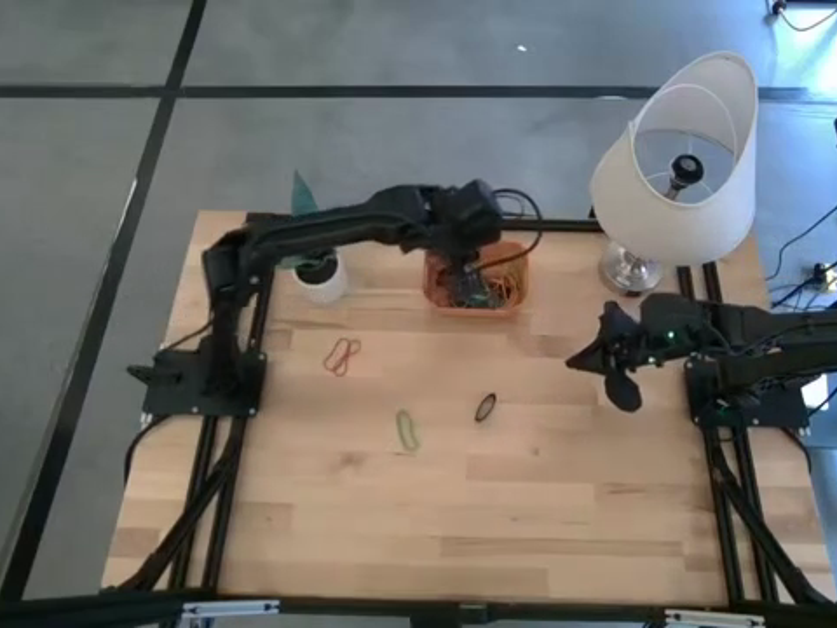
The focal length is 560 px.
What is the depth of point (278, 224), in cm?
69.7
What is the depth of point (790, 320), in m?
0.75
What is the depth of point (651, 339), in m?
0.82
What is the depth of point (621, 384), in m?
0.80
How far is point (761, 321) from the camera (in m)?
0.76
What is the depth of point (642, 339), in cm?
83.0
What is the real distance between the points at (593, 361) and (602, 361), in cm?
2.5
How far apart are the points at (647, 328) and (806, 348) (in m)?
0.25
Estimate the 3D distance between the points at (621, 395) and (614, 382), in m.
0.02
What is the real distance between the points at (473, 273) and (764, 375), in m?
0.49
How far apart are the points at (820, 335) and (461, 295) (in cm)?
50.3
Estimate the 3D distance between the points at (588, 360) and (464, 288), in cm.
22.6
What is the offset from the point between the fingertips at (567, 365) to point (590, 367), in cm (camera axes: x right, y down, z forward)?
3.1, 0.0, -2.6
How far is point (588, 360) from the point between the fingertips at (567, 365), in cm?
4.4
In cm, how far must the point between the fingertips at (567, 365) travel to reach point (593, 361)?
5.5
